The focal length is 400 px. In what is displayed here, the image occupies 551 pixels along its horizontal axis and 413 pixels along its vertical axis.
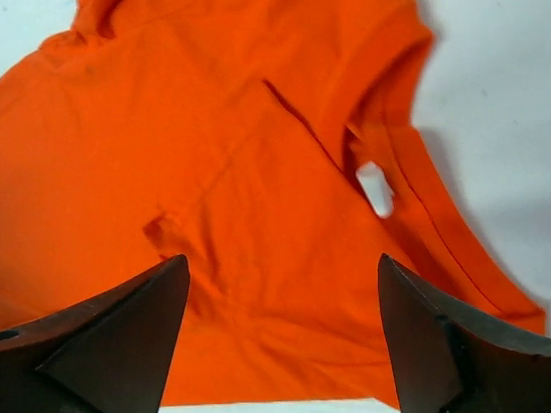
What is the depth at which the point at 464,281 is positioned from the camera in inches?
8.27

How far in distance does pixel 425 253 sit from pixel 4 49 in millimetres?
425

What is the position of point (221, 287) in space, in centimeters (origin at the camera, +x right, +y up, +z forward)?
(-4.0, -6.0, 29.3)

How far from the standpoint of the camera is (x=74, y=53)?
0.34 metres

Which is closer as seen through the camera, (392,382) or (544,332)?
(544,332)

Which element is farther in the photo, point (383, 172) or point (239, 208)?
point (239, 208)

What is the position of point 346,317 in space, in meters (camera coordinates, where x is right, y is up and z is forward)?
(0.044, -0.070, 0.244)

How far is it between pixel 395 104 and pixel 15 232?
39.9cm

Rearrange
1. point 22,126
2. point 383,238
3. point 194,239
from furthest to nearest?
point 22,126 > point 194,239 > point 383,238

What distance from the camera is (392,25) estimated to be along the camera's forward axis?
210mm

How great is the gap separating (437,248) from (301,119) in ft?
0.37

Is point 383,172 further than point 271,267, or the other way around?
point 271,267

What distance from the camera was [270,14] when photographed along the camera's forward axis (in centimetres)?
24.8

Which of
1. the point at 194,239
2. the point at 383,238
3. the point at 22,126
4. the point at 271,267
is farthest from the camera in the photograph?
the point at 22,126

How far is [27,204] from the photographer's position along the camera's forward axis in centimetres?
40.2

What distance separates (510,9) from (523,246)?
12.0 cm

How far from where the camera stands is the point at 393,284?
0.404 ft

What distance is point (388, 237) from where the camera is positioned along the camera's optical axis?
224 millimetres

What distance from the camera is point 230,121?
10.79 inches

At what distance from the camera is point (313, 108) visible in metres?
0.24

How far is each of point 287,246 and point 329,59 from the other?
118mm

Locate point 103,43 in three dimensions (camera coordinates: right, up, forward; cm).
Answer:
(-13.7, 13.0, 32.4)

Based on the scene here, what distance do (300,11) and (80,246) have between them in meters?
0.28
